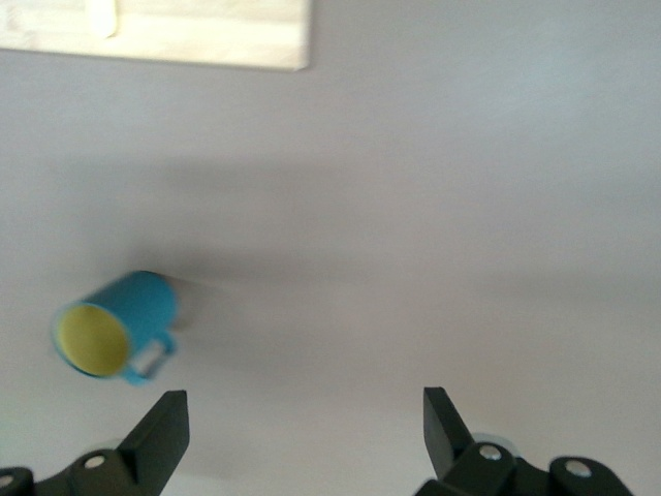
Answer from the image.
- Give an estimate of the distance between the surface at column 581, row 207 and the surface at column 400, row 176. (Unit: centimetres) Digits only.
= 17.8
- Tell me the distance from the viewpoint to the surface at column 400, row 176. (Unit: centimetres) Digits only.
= 39.5
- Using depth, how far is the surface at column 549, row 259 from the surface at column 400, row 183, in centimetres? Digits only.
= 17.1
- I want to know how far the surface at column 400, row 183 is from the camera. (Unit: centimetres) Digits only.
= 39.7
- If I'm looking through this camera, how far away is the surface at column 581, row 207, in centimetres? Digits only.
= 38.4
